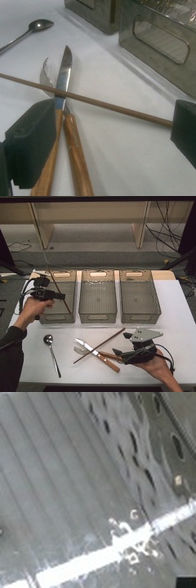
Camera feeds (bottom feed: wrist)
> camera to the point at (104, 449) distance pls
Around 24.4 cm
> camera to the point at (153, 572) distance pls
Around 21.3 cm
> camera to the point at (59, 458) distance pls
Around 23.8 cm
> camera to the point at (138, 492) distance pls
Around 22.3 cm
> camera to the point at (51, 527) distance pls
Around 21.8 cm
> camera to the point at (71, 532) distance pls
Around 21.8 cm
